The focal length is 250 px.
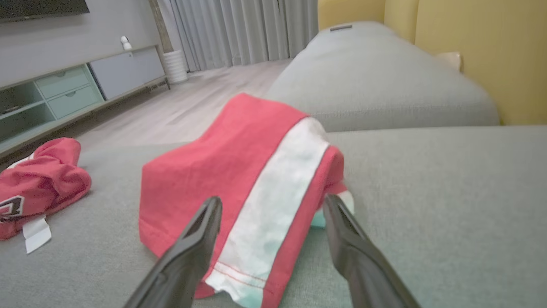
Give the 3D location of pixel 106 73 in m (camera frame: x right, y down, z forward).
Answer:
(-1.442, -0.698, 2.214)

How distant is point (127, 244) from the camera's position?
8.51 inches

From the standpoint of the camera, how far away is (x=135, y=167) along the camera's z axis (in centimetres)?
36.9

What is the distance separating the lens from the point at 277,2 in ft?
11.149

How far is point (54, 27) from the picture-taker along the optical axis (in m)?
2.164

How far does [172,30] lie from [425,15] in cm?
340.8

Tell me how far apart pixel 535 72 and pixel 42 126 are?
2479 millimetres

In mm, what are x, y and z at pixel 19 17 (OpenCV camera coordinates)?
(-1865, -1014, 1831)

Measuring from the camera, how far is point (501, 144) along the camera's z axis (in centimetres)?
27.4

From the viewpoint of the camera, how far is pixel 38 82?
1718 millimetres

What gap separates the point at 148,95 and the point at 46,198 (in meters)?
3.041

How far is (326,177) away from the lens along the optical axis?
0.180 metres

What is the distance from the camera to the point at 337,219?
9.1 centimetres

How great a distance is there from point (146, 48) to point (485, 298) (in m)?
3.179

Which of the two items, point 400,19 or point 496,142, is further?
point 400,19

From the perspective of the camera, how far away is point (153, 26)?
10.871ft

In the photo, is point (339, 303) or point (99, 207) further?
point (99, 207)

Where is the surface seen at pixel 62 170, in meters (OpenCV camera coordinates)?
(-0.263, 0.019, 0.304)

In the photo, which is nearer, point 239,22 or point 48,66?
point 48,66

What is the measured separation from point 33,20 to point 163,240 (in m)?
2.809

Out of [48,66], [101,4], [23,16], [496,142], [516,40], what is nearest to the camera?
[496,142]

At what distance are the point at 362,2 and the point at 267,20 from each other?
144.5 cm

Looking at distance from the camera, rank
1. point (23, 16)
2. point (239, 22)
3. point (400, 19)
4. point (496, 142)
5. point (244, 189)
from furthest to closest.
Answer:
point (239, 22), point (23, 16), point (400, 19), point (496, 142), point (244, 189)
